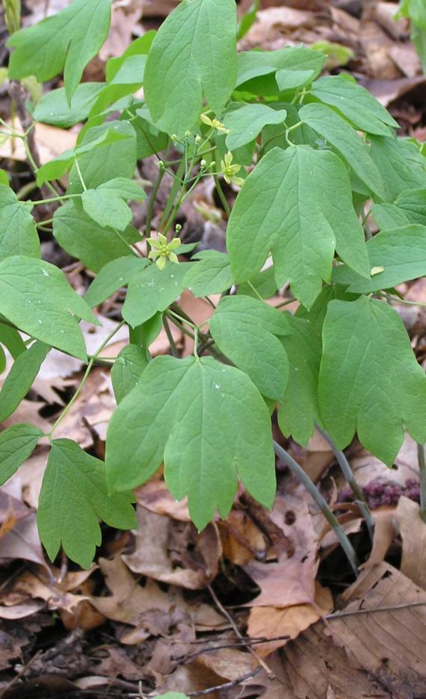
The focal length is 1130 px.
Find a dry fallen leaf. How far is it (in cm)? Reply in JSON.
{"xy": [294, 567], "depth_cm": 61.8}
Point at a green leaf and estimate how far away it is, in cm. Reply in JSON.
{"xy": [194, 435], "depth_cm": 44.1}
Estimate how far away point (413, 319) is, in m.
0.761
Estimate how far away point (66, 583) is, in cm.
64.8
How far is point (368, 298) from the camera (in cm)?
47.5
